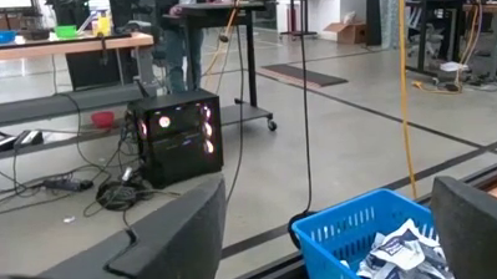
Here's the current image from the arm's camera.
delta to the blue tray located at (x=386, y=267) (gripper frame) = right by 0.064 metres / down by 0.157 metres / forward by 0.157 metres
